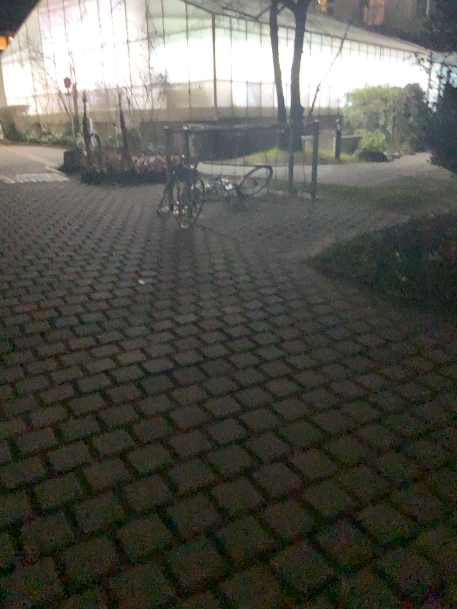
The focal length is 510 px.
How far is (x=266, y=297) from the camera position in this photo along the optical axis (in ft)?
13.9

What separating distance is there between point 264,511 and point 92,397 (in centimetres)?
120

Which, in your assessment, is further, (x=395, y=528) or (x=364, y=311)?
(x=364, y=311)

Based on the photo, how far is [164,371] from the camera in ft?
9.96

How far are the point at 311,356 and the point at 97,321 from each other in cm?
159

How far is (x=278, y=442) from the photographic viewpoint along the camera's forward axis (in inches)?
93.9

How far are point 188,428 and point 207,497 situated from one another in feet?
1.62

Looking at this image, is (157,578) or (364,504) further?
(364,504)

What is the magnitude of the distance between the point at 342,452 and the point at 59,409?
144cm

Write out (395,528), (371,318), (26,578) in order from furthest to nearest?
1. (371,318)
2. (395,528)
3. (26,578)

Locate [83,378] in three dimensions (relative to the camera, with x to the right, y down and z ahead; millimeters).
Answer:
(-836, 466, 2951)

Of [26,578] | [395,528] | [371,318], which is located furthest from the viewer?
[371,318]

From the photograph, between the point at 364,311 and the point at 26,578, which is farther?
the point at 364,311

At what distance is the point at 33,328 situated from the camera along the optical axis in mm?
3627

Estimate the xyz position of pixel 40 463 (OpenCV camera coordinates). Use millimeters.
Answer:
(-816, 725, 2221)

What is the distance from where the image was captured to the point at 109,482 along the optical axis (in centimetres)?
210

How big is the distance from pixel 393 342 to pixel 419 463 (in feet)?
4.29

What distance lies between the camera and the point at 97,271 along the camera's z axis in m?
4.82

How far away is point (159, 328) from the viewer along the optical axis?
3.64 meters

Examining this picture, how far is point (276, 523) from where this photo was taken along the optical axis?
6.23 ft

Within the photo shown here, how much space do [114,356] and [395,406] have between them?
5.57 ft

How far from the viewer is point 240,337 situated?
11.5ft

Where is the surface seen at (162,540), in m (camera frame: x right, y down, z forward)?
(-0.23, 0.87, 1.82)
